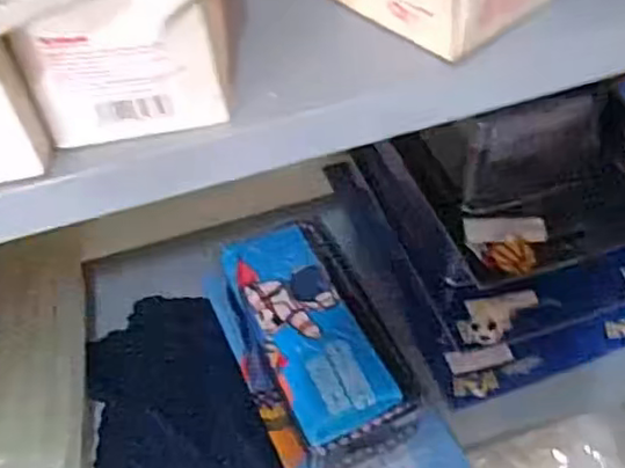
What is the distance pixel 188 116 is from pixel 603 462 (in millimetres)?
627

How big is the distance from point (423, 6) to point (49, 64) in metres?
0.129

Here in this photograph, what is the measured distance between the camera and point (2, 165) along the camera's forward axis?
0.796ft

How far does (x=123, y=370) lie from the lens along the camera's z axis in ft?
1.955

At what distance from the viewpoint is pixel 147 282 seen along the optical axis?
0.651m

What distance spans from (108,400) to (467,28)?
0.434m

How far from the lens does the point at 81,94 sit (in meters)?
0.242

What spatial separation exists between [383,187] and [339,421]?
0.214m

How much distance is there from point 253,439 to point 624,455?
1.279 feet

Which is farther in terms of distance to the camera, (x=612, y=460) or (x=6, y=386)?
(x=612, y=460)

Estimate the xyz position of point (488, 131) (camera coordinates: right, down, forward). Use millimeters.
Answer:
(105, -61, 440)

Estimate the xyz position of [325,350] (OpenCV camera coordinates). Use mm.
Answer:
(9, 82, 515)

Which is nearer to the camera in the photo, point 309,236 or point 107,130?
point 107,130

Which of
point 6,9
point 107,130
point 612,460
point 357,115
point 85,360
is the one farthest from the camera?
point 612,460

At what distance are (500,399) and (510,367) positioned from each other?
2.8 centimetres

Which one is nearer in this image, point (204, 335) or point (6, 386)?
point (6, 386)

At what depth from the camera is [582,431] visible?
0.721m

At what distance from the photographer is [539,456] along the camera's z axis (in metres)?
0.722

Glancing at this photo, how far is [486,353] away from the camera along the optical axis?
568 millimetres

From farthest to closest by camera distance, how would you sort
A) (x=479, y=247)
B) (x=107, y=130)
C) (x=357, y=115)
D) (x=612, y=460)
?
(x=612, y=460), (x=479, y=247), (x=357, y=115), (x=107, y=130)

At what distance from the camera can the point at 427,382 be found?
55.5 cm

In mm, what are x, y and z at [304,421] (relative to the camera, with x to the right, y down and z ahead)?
(-5, 128, 498)

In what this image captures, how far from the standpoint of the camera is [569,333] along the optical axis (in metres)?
0.566
